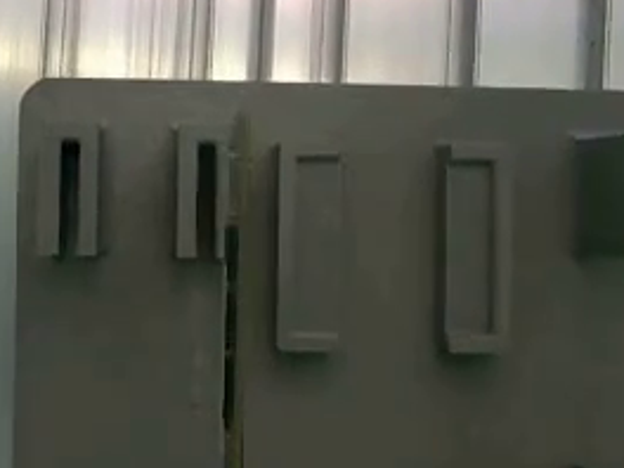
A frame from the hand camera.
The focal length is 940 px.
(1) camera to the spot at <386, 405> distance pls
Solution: ~27.7 cm.
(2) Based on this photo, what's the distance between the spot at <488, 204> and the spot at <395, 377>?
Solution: ~5.5 cm.
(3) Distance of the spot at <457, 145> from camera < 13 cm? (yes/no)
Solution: No.
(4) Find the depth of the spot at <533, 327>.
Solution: ~28.4 cm.
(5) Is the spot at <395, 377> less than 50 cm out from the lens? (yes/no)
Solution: Yes.
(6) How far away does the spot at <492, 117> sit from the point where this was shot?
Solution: ~27.9 cm.
